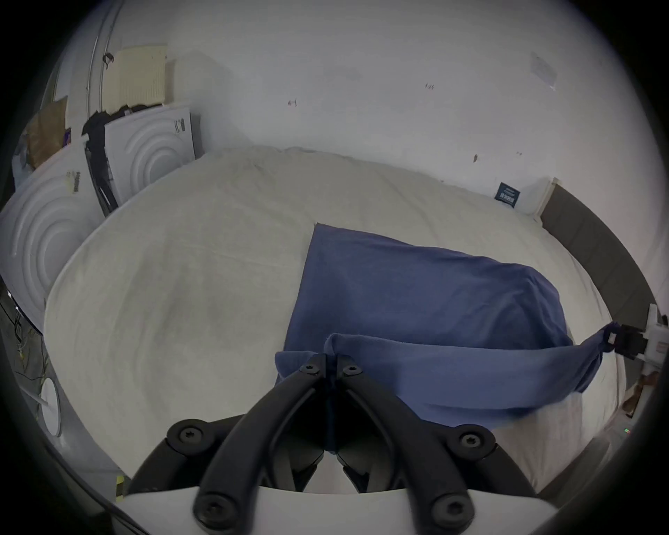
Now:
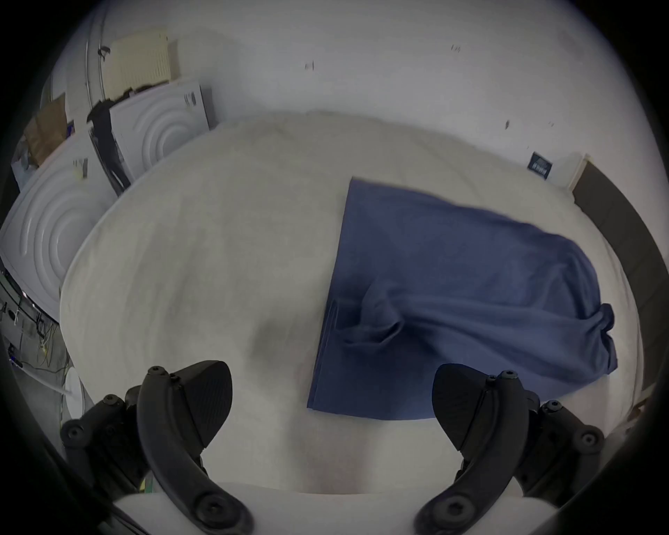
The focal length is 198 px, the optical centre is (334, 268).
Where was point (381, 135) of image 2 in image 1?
[351, 176]
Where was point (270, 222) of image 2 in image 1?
[244, 264]
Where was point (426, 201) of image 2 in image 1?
[382, 244]
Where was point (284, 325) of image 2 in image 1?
[252, 354]
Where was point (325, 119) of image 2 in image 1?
[302, 158]
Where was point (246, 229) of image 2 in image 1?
[222, 269]
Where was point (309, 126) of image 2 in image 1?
[286, 165]
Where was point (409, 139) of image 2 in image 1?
[377, 179]
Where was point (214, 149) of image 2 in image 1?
[197, 182]
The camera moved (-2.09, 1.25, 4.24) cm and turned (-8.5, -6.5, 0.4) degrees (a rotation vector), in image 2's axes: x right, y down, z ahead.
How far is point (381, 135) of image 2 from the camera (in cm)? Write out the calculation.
In image 1: (351, 176)
Lens distortion: too large to triangulate
Estimated depth ~ 50.3 cm
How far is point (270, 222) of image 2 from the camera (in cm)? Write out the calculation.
In image 1: (244, 264)
Lens distortion: too large to triangulate
Estimated depth ~ 24.6 cm
